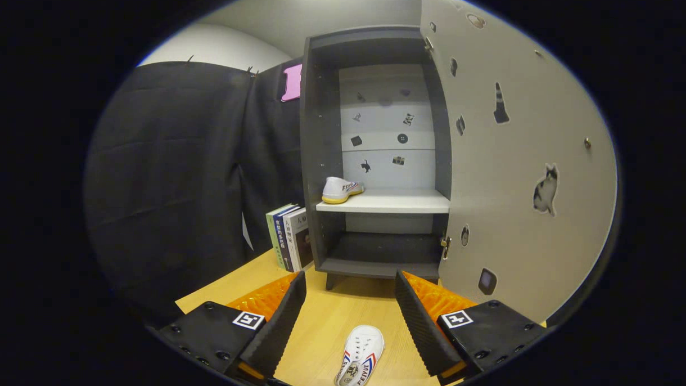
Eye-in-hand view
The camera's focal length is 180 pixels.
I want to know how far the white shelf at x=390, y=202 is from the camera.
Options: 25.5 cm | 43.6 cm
43.6 cm
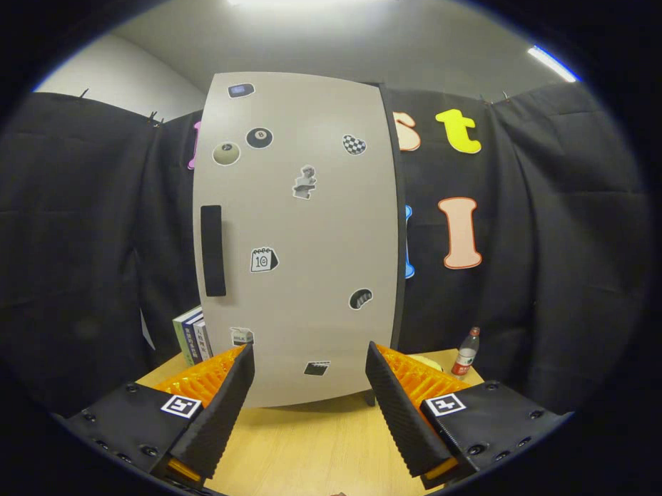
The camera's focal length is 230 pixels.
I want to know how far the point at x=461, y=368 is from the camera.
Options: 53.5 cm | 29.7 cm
53.5 cm
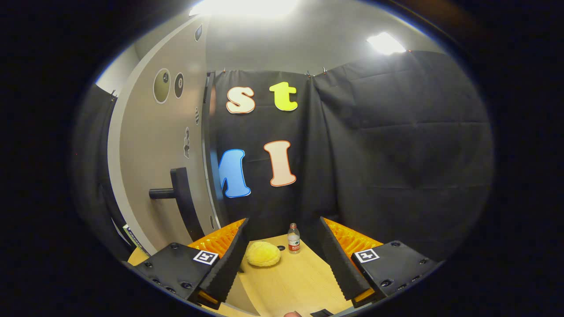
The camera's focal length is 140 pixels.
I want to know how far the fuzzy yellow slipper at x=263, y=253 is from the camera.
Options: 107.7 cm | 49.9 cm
49.9 cm
